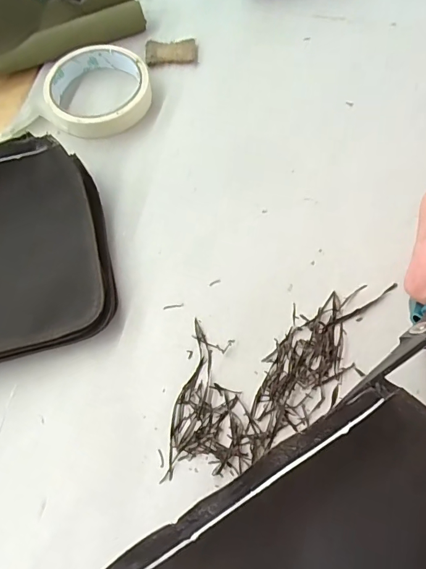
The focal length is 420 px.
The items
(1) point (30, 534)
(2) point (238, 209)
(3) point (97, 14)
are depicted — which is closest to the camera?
(1) point (30, 534)

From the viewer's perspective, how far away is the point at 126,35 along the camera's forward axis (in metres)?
0.405

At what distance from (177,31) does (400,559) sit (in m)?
0.438

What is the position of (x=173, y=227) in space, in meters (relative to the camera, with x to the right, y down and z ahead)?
(-0.031, -0.044, 0.322)

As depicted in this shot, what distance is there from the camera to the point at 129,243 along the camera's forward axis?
0.318 meters

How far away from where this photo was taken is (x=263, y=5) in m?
0.420

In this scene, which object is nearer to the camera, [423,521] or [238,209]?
[423,521]

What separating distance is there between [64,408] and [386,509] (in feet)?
0.645

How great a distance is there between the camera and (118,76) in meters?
0.392

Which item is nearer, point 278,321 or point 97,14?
point 278,321

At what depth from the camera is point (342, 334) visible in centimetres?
27.9

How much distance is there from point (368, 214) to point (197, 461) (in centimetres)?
21.7

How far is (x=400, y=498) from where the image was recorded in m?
0.165

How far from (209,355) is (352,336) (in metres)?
0.096

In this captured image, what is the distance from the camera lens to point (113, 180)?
0.343 m

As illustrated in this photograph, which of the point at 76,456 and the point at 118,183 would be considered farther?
the point at 118,183

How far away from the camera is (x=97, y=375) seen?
0.910ft

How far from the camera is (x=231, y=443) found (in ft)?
0.839

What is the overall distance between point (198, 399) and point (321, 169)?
0.207 meters

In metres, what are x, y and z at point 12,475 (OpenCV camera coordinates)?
(-0.124, 0.118, 0.259)

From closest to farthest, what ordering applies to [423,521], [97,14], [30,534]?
[423,521], [30,534], [97,14]

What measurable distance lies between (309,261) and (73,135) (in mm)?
230

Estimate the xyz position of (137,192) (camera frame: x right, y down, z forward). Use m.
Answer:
(-0.060, -0.074, 0.337)
